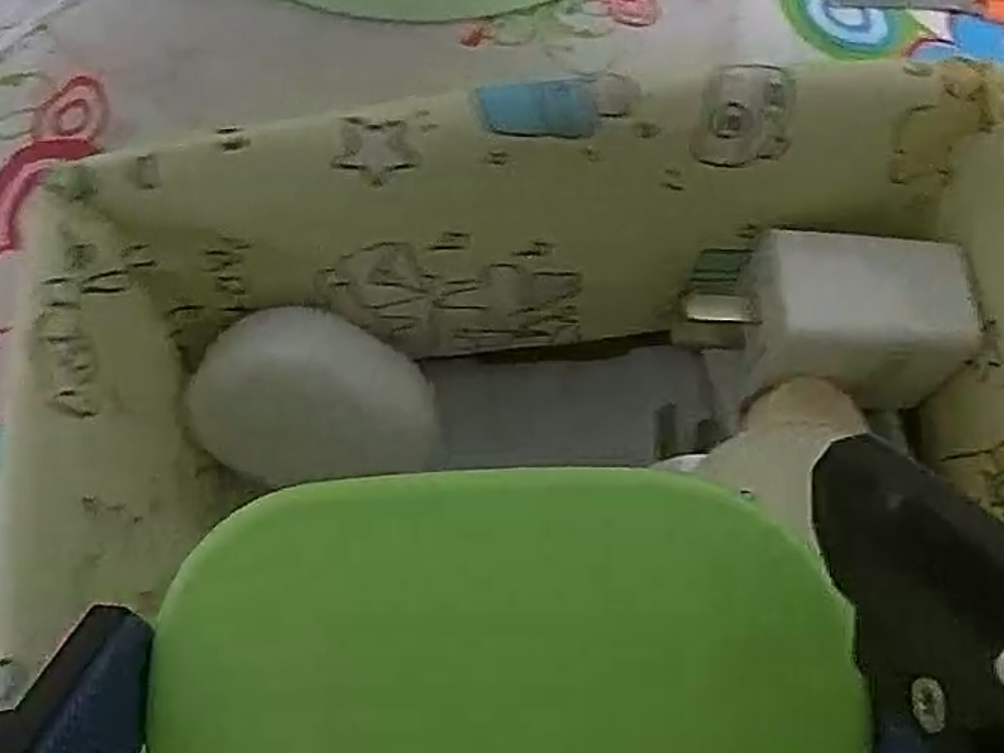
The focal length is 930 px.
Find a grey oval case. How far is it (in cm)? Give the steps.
Position in the image: (313, 397)
Edges: (187, 410), (426, 379)
Span in pixels = sqrt((426 - 187)^2 + (410 - 379)^2) = 241 px
True span ≈ 5.1 cm
Depth = focal length * true span / span in pixels = 930 * 5.1 / 241 = 19.7 cm
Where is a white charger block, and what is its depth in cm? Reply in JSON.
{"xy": [863, 298], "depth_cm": 17.6}
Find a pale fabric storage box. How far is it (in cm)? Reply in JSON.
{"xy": [495, 154], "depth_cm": 15.9}
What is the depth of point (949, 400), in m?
0.193
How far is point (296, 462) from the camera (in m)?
0.197
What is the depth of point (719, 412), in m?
0.214
